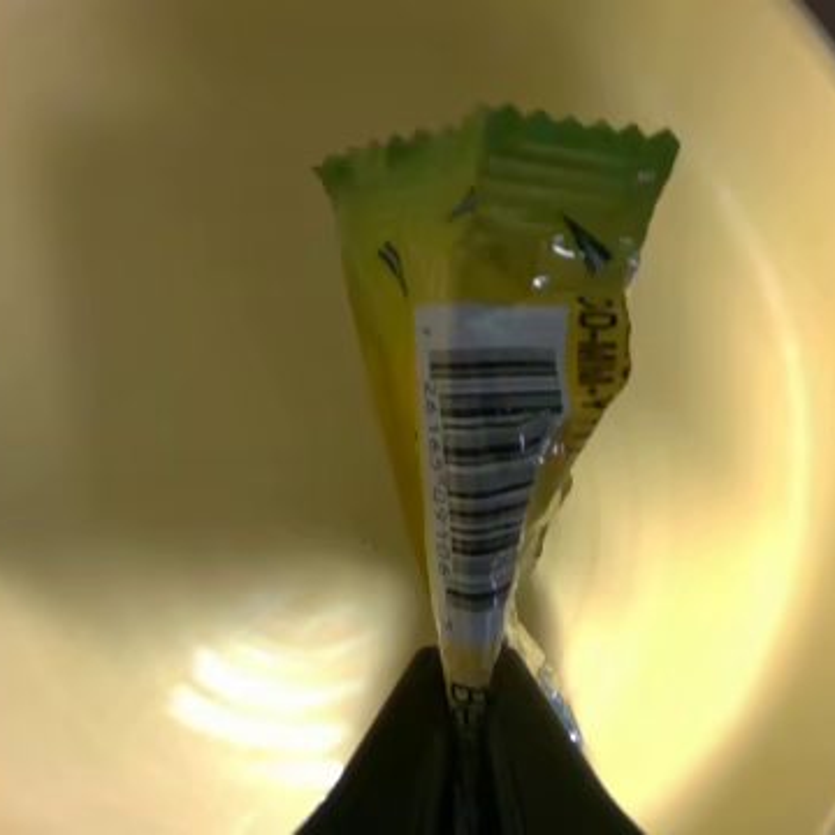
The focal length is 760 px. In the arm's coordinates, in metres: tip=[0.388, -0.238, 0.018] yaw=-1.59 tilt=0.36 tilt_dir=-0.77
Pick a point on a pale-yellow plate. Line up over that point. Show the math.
Pale-yellow plate: at (59, 349)
Going straight down, the gripper lands at: (418, 613)
Error right in the image ≈ -0.047 m
Error up in the image ≈ 0.041 m
Image right, in the arm's axes = (cos(yaw), sin(yaw)) = (cos(-1.59), sin(-1.59)) = (-0.019, -1.000)
Image up, in the arm's axes = (-sin(yaw), cos(yaw)) = (1.000, -0.019)
Move = error right × image right + error up × image up = -0.047 × (-0.019, -1.000) + 0.041 × (1.000, -0.019) = (0.042, 0.046) m
Target = tip + move = (0.388, -0.238) + (0.042, 0.046) = (0.430, -0.192) m
Length of the move = √(0.042² + 0.046²) = 0.062 m
Lined up to begin with (within 0.02 m)? 0.062 ≥ 0.02, so no
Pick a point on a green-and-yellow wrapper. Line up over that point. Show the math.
Green-and-yellow wrapper: at (499, 349)
Going straight down, the gripper lands at: (418, 613)
Error right in the image ≈ 0.003 m
Error up in the image ≈ 0.043 m
Image right, in the arm's axes = (cos(yaw), sin(yaw)) = (cos(-1.59), sin(-1.59)) = (-0.019, -1.000)
Image up, in the arm's axes = (-sin(yaw), cos(yaw)) = (1.000, -0.019)
Move = error right × image right + error up × image up = 0.003 × (-0.019, -1.000) + 0.043 × (1.000, -0.019) = (0.043, -0.004) m
Target = tip + move = (0.388, -0.238) + (0.043, -0.004) = (0.431, -0.242) m
Length of the move = √(0.043² + (-0.004)²) = 0.043 m
Lined up to begin with (within 0.02 m)? 0.043 ≥ 0.02, so no
